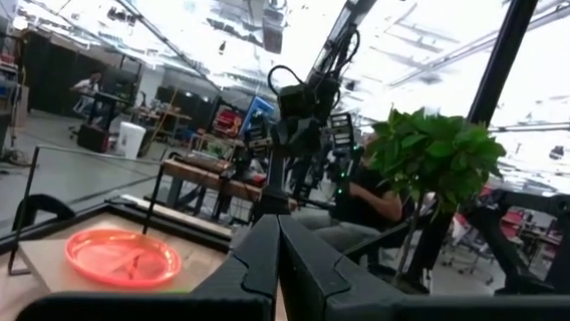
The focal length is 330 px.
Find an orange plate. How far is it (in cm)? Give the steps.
Pixel: (120, 257)
Edge pixels: (65, 248), (179, 268)
Size in pixels = √((179 − 65)² + (268 − 248)²) = 116 px
True size ≈ 15.9 cm
Distance from the camera = focal length × true size ÷ size in pixels = 330 × 15.9 ÷ 116 = 45.2 cm
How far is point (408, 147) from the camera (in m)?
0.548
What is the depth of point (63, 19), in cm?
478.6
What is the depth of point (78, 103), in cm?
493.7
